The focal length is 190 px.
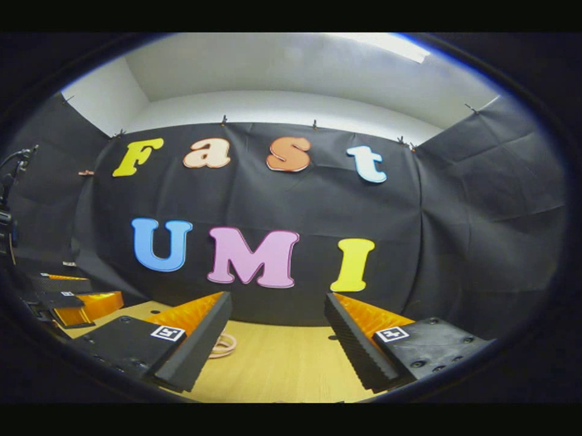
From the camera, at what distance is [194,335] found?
2.48 inches

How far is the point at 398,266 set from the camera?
0.73 metres

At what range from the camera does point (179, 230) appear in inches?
27.33

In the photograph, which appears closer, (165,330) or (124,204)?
(165,330)

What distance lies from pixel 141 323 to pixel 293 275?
2.232ft

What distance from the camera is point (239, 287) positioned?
26.86 inches

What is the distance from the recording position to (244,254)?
2.271 ft

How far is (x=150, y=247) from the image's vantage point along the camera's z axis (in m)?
0.66

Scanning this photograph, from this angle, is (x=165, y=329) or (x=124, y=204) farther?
(x=124, y=204)

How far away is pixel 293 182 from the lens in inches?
29.58

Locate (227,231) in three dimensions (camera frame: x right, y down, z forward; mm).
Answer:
(-251, 59, 700)

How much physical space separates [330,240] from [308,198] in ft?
0.70

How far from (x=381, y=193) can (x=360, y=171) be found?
0.15 metres

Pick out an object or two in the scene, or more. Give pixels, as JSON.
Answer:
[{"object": "suitcase handle", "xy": [223, 344]}]

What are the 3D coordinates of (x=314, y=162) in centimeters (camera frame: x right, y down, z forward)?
(10.9, -27.8, 77.1)

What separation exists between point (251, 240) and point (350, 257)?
0.41m

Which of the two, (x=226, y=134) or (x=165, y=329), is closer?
(x=165, y=329)

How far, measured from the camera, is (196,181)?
72.9cm
